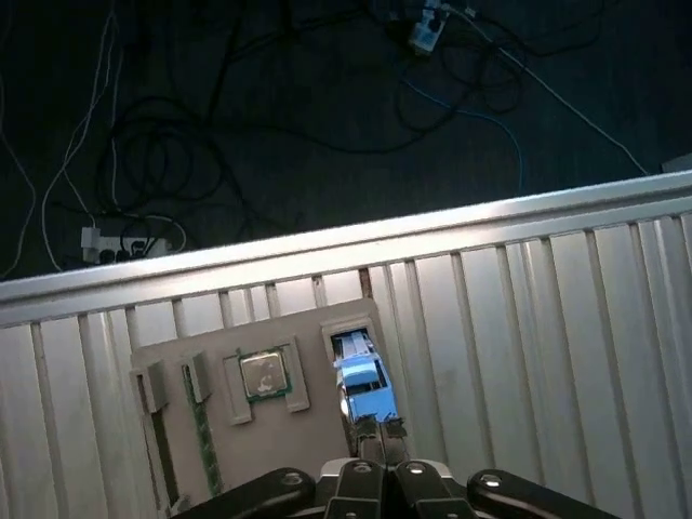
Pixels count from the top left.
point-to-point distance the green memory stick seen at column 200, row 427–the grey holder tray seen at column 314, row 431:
90 millimetres
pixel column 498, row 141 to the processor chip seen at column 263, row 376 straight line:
1087 millimetres
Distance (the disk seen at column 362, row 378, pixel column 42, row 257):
1315 millimetres
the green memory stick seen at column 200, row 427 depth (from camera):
330 millimetres
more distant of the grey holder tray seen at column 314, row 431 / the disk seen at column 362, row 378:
The grey holder tray
